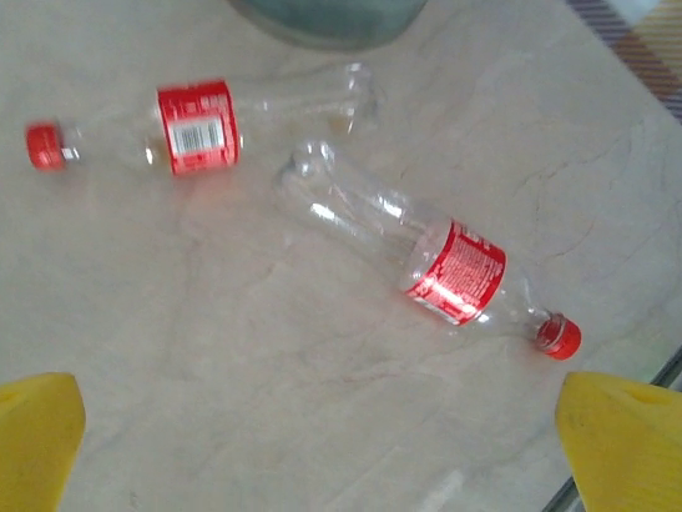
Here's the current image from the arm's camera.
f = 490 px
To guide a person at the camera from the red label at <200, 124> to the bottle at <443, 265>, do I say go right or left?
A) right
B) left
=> A
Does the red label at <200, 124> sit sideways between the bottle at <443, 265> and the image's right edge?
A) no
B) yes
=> A
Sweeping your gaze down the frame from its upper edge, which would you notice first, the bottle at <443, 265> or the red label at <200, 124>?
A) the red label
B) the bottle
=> A
